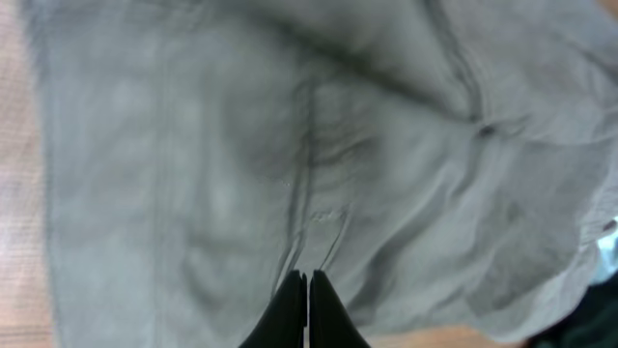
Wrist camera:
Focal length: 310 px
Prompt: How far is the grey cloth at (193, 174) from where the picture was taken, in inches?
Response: 5.9

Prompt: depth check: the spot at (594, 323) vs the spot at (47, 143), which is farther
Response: spot at (594, 323)

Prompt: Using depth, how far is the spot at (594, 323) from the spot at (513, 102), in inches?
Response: 16.8

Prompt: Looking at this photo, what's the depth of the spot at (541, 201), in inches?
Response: 11.8

